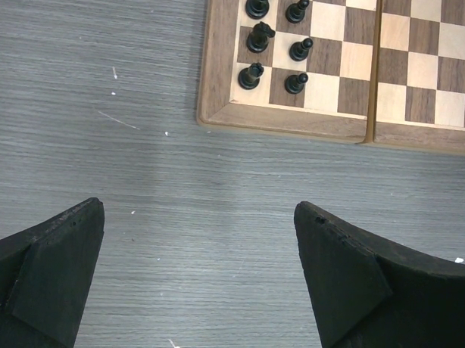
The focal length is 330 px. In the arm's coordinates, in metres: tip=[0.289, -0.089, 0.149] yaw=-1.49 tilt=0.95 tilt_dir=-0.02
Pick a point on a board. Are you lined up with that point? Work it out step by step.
Board: pixel (323, 113)
Going straight down, the gripper lands at: (177, 200)
Offset right in the image ≈ 0.118 m
Offset up in the image ≈ 0.074 m
Image right, in the arm's axes = (cos(yaw), sin(yaw)) = (cos(-1.49), sin(-1.49)) = (0.081, -0.997)
Image up, in the arm's axes = (-sin(yaw), cos(yaw)) = (0.997, 0.081)
Move = offset right × image right + offset up × image up = 0.118 × (0.081, -0.997) + 0.074 × (0.997, 0.081) = (0.083, -0.112) m
Goal = tip + move = (0.289, -0.089) + (0.083, -0.112) = (0.372, -0.201) m
Length of the move = √(0.083² + (-0.112)²) = 0.139 m
Lined up (within 0.02 m)? 0.139 ≥ 0.02, so no
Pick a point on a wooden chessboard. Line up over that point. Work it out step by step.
Wooden chessboard: pixel (429, 106)
Going straight down, the gripper lands at: (177, 200)
Offset right in the image ≈ 0.218 m
Offset up in the image ≈ 0.083 m
Image right, in the arm's axes = (cos(yaw), sin(yaw)) = (cos(-1.49), sin(-1.49)) = (0.081, -0.997)
Image up, in the arm's axes = (-sin(yaw), cos(yaw)) = (0.997, 0.081)
Move = offset right × image right + offset up × image up = 0.218 × (0.081, -0.997) + 0.083 × (0.997, 0.081) = (0.100, -0.211) m
Goal = tip + move = (0.289, -0.089) + (0.100, -0.211) = (0.389, -0.300) m
Length of the move = √(0.100² + (-0.211)²) = 0.233 m
Lined up to begin with (within 0.02 m)? 0.233 ≥ 0.02, so no
